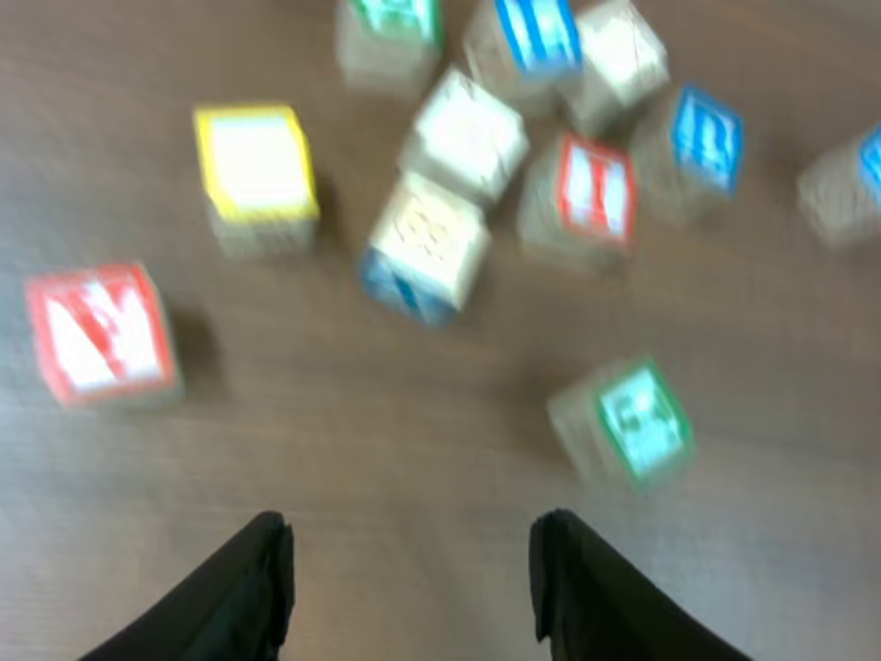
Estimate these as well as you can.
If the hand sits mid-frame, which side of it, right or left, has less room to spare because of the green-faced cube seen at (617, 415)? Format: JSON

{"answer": "right"}

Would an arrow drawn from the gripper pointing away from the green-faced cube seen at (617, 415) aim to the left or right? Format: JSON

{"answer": "left"}

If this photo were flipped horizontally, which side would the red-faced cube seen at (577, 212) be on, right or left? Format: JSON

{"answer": "left"}

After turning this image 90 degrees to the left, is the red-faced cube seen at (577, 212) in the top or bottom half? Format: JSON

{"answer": "top"}

